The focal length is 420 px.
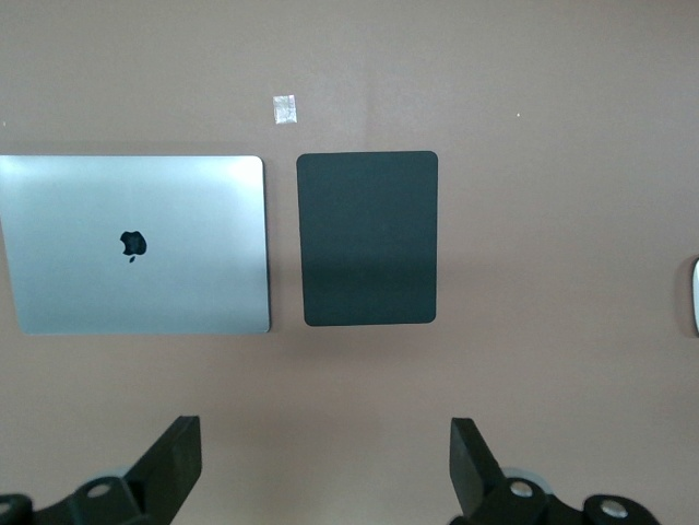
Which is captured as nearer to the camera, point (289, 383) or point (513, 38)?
point (513, 38)

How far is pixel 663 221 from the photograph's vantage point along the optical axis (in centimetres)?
50.9

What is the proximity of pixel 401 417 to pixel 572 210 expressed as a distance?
33.6 centimetres

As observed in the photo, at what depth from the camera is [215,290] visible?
0.505 meters

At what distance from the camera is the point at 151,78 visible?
0.463 m

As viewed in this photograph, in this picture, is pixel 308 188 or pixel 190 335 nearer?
pixel 308 188

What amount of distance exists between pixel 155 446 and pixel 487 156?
1.503 feet

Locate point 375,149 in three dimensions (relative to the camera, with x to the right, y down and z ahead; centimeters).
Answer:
(2.5, -13.5, 48.4)

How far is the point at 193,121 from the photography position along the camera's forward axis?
47.4 cm

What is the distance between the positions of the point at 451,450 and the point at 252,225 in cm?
39.1

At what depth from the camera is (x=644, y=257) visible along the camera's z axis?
518 mm

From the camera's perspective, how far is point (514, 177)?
0.494 m

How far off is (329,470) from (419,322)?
9.48 inches

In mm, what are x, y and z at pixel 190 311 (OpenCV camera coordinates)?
(-196, 53, 511)

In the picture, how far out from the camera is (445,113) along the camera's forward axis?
47.7 centimetres

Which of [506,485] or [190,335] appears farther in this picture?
[190,335]

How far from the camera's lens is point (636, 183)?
1.635ft

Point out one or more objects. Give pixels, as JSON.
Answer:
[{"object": "mouse", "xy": [698, 295]}]
